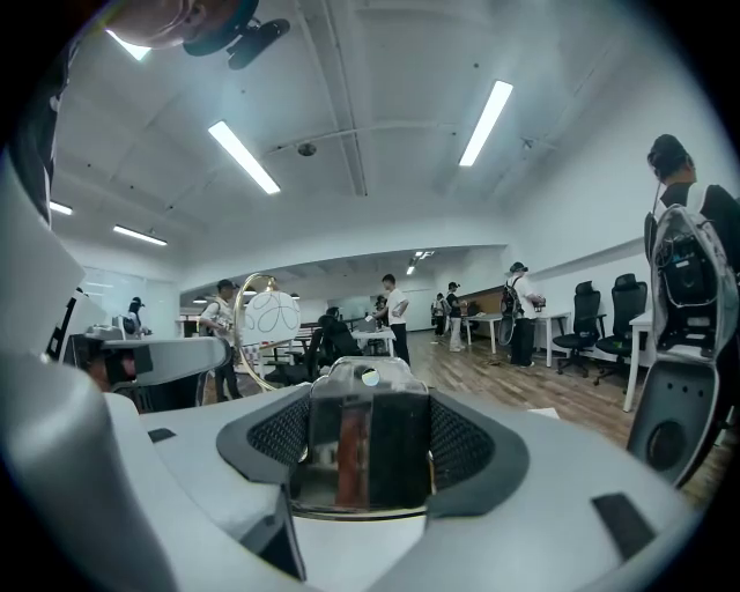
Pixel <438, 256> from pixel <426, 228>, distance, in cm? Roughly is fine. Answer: It's about 294 cm.
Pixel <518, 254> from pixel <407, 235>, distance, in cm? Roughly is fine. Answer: It's about 223 cm.
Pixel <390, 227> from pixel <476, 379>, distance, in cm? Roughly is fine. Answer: It's about 288 cm.
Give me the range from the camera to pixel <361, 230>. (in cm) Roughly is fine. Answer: Roughly 307 cm.
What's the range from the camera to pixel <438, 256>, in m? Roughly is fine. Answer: 5.63 m, roughly.
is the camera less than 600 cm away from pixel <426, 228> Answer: yes
